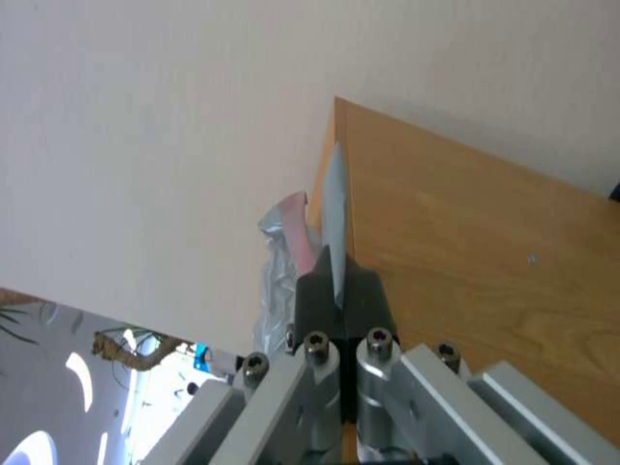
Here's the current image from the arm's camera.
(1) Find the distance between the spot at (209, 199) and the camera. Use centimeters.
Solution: 47.7 cm from the camera.
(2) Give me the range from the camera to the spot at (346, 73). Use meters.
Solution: It's roughly 0.397 m from the lens.
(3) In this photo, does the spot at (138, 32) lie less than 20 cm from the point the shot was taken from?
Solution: no
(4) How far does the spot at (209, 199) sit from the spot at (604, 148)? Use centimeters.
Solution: I get 56.3 cm.
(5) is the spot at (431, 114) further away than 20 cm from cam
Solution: yes
